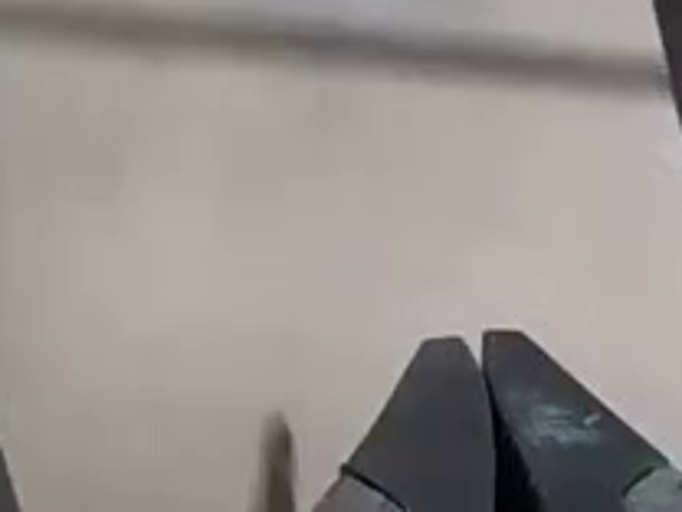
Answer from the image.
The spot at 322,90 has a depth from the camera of 1.706 metres.
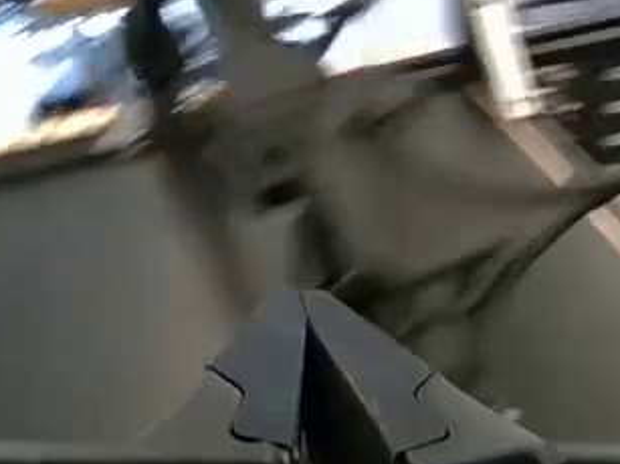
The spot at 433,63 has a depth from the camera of 0.808 metres.
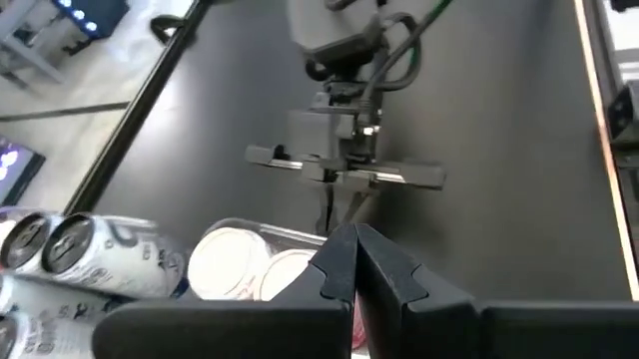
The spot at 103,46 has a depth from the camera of 2.626 metres.
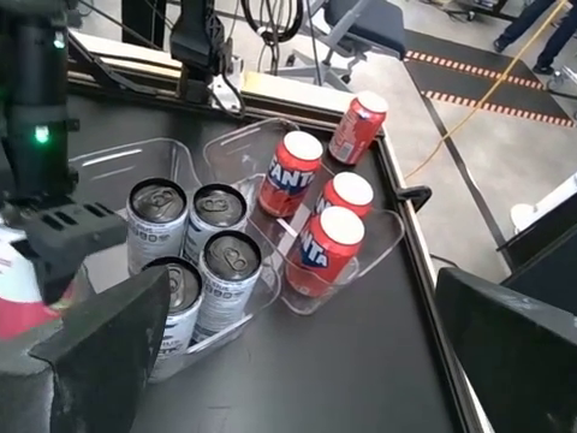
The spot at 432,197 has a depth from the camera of 2.118 metres.
